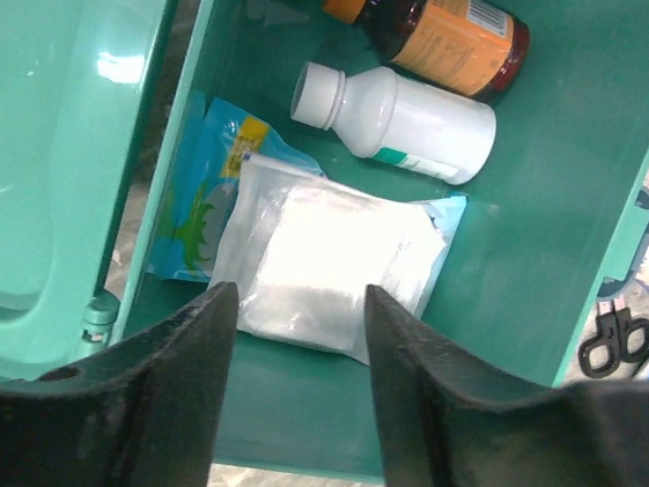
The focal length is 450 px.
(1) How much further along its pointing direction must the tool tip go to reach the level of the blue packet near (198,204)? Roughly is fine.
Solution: Approx. 8 cm.
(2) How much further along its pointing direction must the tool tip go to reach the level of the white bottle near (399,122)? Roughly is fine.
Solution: Approx. 10 cm.
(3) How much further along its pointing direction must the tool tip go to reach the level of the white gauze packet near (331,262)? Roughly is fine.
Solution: Approx. 6 cm.
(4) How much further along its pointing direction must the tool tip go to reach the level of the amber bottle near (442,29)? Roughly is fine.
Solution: Approx. 13 cm.
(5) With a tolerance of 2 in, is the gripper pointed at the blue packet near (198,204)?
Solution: No.
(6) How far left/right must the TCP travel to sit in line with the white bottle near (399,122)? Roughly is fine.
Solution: 4 cm right.
